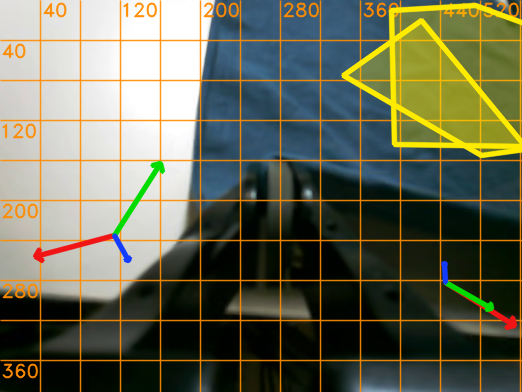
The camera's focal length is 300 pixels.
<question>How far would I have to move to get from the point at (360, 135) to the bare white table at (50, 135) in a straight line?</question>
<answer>~25.2 cm</answer>
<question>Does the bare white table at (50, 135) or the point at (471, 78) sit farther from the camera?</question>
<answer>The point at (471, 78)</answer>
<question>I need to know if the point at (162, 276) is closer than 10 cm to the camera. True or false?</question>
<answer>True</answer>
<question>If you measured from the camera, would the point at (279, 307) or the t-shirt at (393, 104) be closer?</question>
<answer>The point at (279, 307)</answer>
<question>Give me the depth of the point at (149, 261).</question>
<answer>~21.0 cm</answer>
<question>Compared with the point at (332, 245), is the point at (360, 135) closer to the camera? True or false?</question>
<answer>False</answer>
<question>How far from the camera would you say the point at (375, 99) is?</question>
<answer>~29.9 cm</answer>
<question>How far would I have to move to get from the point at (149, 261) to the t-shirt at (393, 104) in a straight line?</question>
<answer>~27.6 cm</answer>
